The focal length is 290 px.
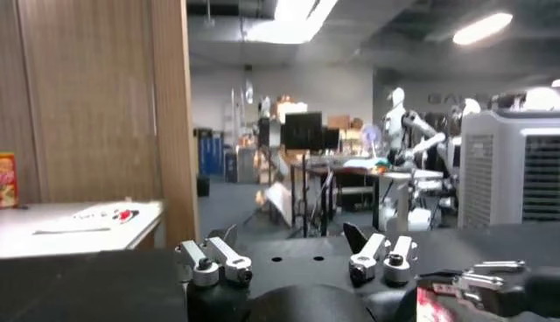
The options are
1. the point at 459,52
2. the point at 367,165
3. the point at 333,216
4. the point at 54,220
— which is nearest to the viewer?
the point at 54,220

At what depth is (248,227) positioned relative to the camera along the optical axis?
3.34m

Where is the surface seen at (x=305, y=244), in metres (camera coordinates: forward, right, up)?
(0.663, 0.059, -0.190)

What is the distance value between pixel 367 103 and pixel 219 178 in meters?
4.36

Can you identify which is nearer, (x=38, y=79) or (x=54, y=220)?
(x=54, y=220)

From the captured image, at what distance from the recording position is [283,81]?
746.2 cm

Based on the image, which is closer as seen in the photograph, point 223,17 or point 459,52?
point 223,17

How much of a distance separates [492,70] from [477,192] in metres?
7.22

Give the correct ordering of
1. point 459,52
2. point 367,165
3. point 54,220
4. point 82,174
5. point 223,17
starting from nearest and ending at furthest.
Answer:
point 54,220 → point 82,174 → point 367,165 → point 223,17 → point 459,52

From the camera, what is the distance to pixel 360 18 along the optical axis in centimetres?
639.5

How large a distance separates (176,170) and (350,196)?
10.821ft

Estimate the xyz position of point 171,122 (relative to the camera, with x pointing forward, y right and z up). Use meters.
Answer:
(1.214, -0.462, 0.165)

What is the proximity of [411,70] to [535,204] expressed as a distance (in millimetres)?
6804

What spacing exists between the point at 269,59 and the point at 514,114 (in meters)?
6.68

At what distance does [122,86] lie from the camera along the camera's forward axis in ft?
4.30

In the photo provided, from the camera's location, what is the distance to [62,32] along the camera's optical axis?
3.941ft

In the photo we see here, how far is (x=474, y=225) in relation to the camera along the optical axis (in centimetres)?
143.4

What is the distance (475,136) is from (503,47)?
24.136 feet

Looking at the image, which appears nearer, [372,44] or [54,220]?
[54,220]

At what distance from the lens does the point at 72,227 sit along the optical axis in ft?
2.63

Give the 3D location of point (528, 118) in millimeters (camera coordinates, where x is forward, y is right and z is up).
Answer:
(1228, 1073, 187)

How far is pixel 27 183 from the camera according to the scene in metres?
1.24

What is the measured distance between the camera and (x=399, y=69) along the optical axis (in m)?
7.19
